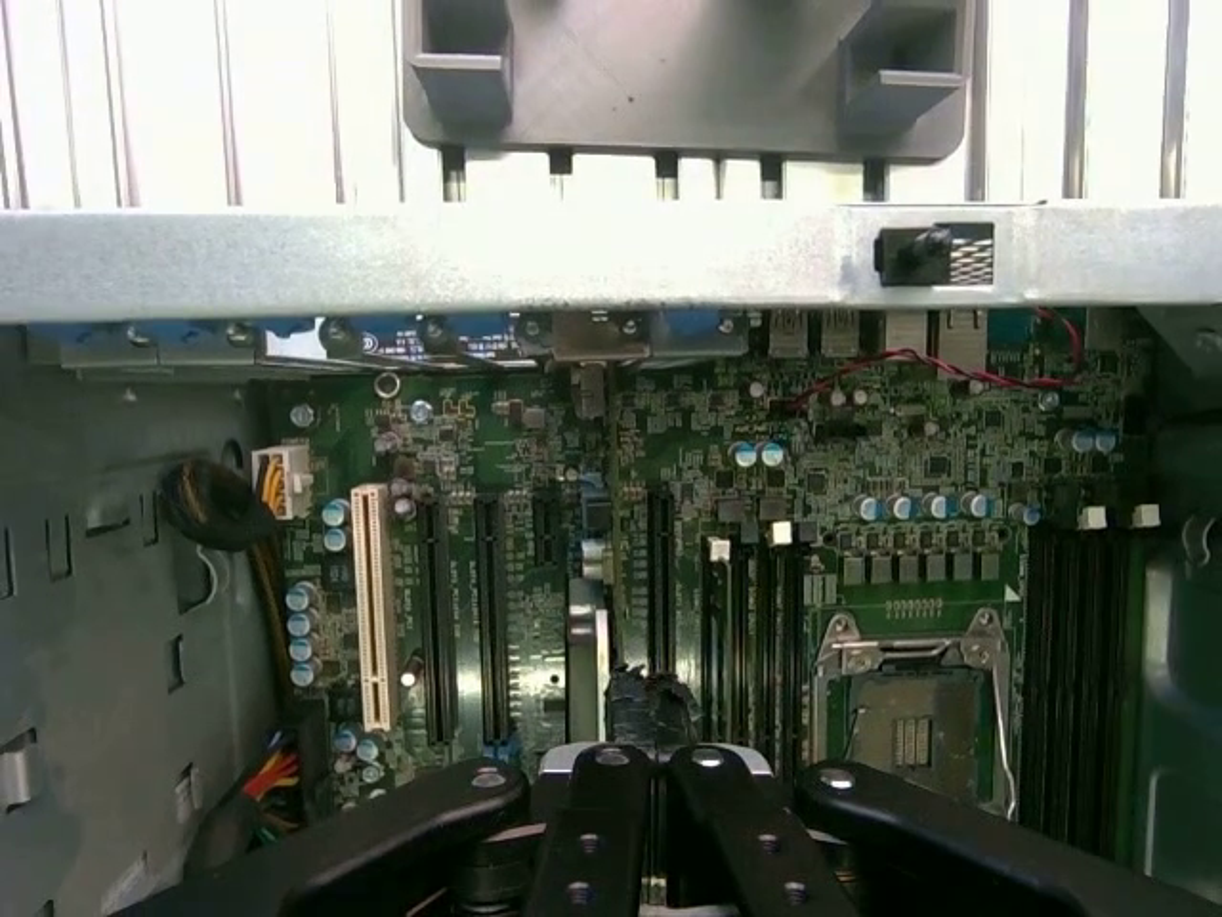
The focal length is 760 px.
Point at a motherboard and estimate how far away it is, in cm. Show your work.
Pixel: (774, 533)
Endpoints: (286, 574), (1027, 567)
Size in the image = √((1027 − 286)² + (574 − 567)²) = 741 px
Real size ≈ 27.4 cm
Distance from the camera = focal length × real size ÷ size in the image = 760 × 27.4 ÷ 741 = 28.1 cm
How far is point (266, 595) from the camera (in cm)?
26.3
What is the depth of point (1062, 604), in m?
0.280
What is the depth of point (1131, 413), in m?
0.278
